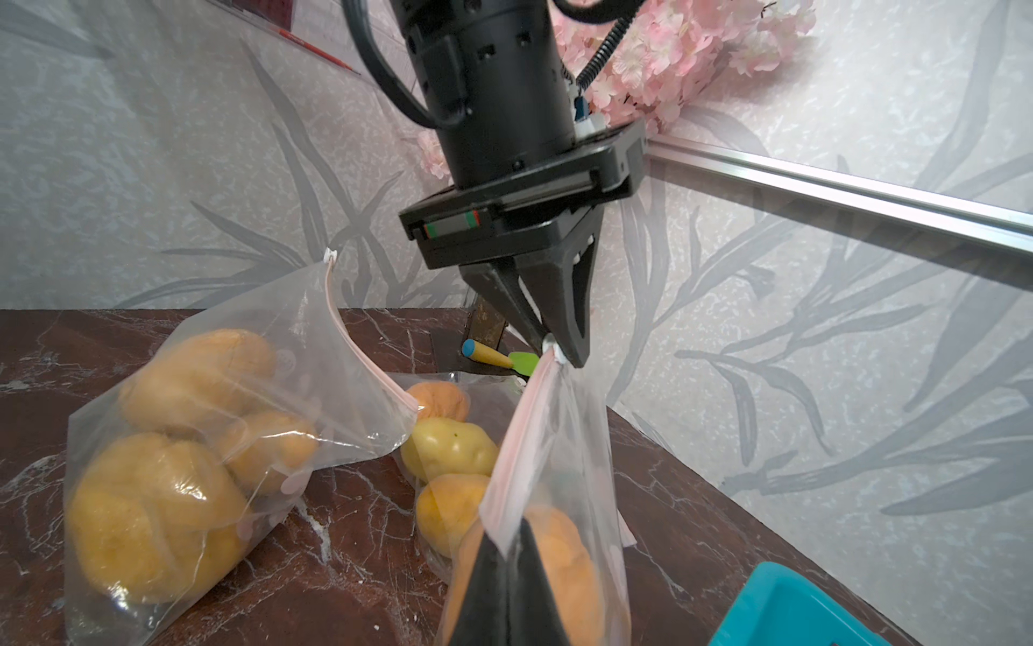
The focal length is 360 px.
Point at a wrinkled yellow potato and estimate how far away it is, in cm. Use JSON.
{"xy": [191, 388], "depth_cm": 21.7}
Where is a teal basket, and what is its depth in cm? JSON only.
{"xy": [783, 613], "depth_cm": 24.3}
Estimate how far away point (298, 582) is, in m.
0.242
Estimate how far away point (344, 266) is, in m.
0.646
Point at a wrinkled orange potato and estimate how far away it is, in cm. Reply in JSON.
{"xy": [156, 510], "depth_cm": 19.1}
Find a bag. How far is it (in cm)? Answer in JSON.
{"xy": [260, 400], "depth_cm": 21.3}
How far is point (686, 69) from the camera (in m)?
0.424
